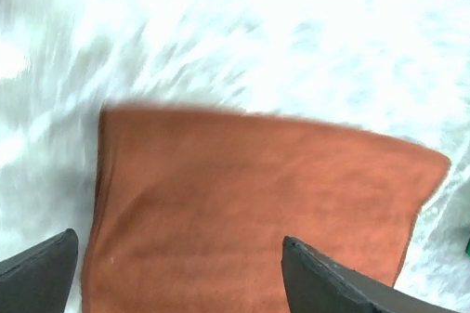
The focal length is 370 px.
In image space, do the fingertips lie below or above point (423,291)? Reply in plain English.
The fingertips appear above point (423,291) in the image.
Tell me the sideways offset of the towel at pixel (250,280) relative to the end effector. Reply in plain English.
Roughly 0.049 m to the right for the towel at pixel (250,280).
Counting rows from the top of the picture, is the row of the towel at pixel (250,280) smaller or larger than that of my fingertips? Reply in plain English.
The row number is larger for the towel at pixel (250,280).
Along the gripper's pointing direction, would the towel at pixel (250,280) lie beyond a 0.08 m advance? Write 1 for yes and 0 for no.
0
